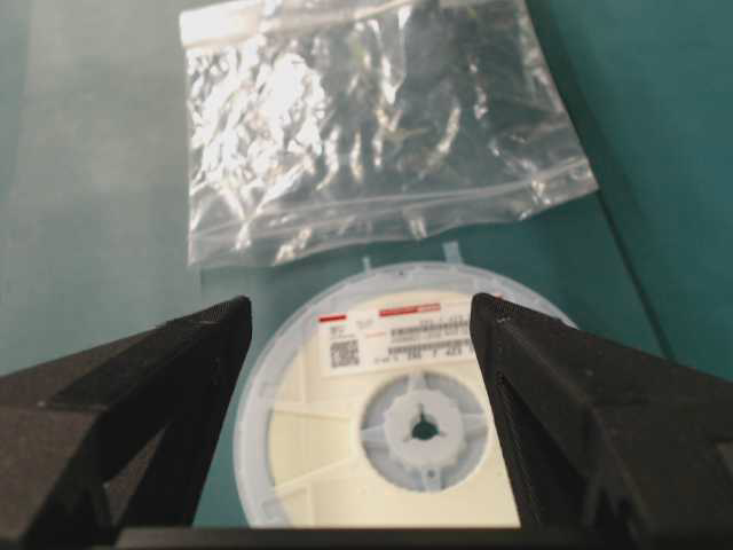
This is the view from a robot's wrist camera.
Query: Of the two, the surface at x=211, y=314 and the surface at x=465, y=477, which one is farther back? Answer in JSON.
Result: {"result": "surface at x=465, y=477"}
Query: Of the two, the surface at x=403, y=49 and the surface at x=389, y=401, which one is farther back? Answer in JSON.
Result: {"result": "surface at x=403, y=49"}
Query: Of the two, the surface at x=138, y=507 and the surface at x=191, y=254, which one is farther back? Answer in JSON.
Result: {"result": "surface at x=191, y=254"}
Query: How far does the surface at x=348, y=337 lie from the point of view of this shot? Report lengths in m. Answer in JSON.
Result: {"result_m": 0.361}
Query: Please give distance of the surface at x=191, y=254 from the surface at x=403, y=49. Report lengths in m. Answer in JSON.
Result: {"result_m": 0.181}
